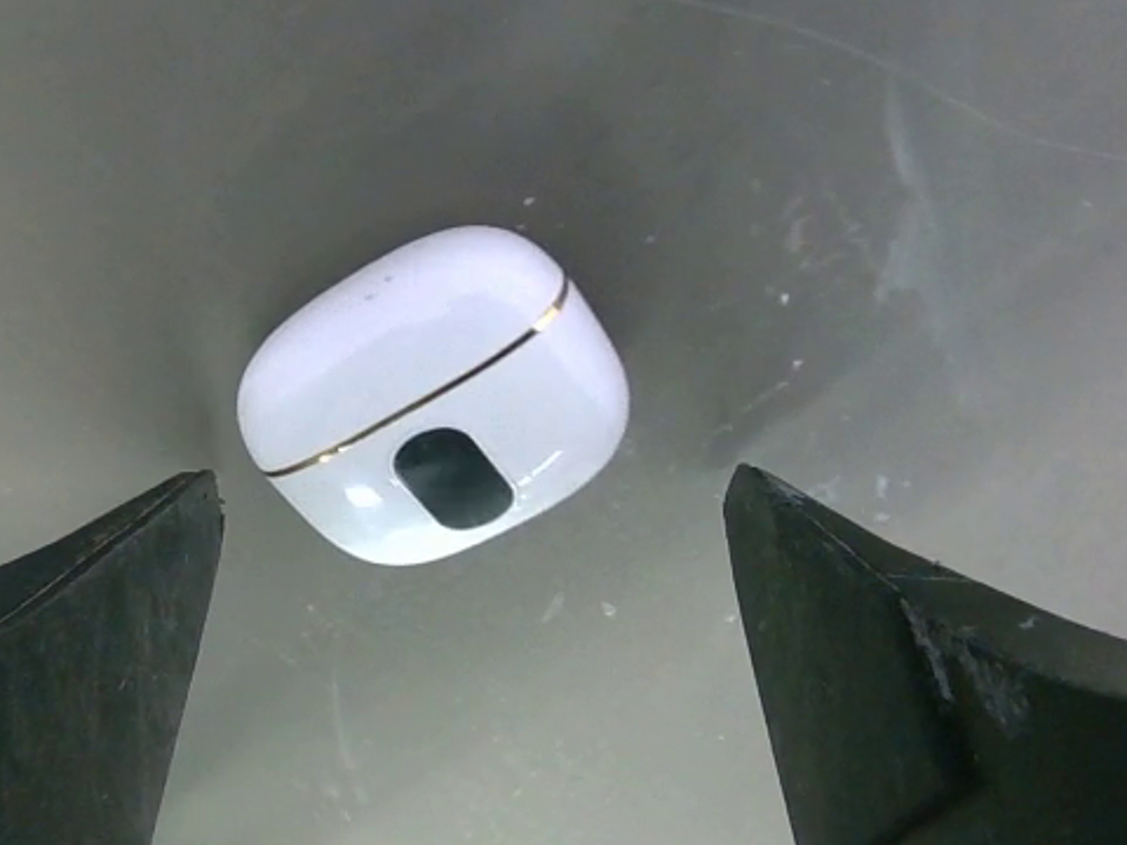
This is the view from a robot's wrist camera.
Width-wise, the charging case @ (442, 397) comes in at 5.0 cm.
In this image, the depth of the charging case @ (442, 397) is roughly 12.2 cm.
